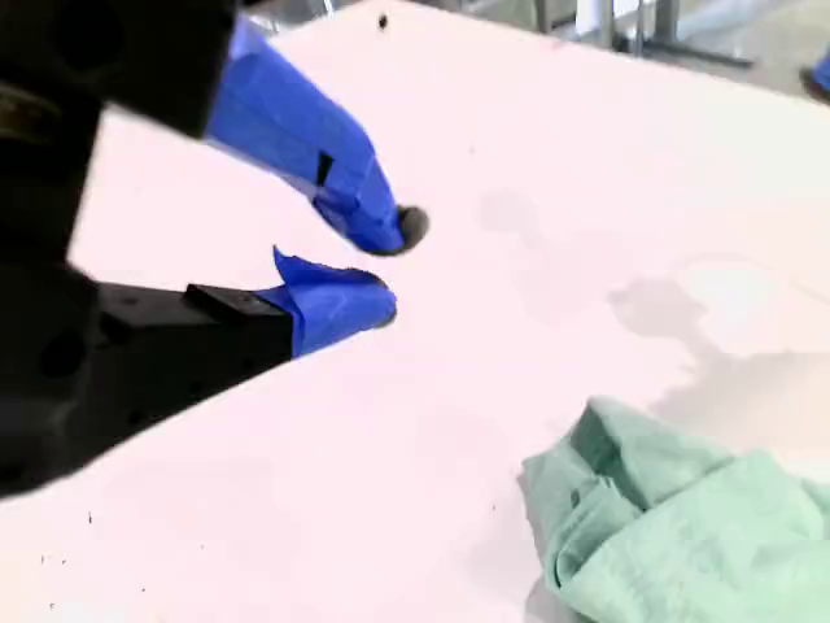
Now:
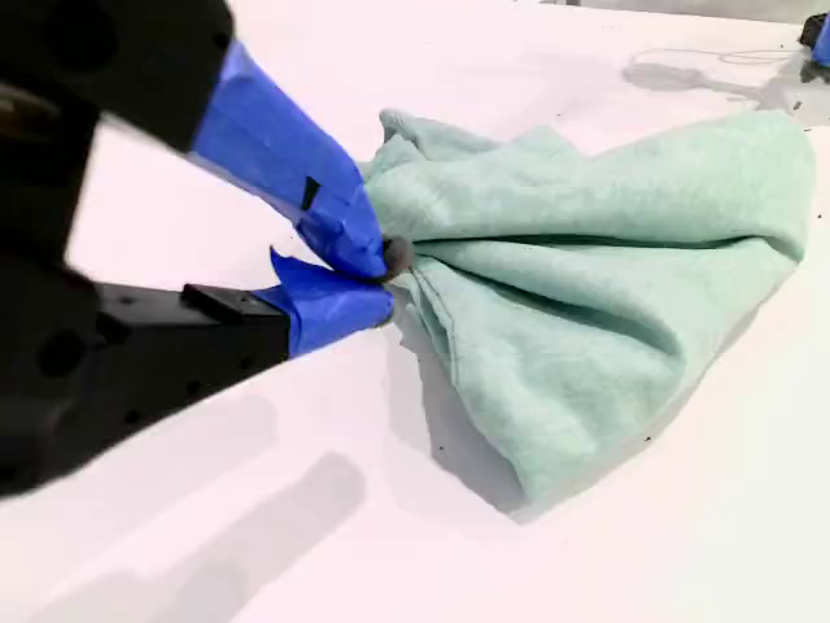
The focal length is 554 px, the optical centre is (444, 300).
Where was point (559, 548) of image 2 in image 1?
out of view
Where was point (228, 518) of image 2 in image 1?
out of view
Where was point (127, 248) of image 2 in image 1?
[387, 408]
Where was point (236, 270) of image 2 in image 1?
[467, 456]
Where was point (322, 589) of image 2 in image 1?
out of view
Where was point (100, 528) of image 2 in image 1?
out of view
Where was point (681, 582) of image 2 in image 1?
out of view
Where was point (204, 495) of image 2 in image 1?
out of view
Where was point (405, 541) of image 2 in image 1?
out of view
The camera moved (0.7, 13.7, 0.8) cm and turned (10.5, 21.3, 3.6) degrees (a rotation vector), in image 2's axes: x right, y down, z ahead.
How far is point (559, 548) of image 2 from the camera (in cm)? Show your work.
Same point in image 1: out of view, so can't triangulate
Estimated depth ~ 12.5 cm
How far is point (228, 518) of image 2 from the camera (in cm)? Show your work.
Same point in image 1: out of view, so can't triangulate
Estimated depth ~ 13.3 cm
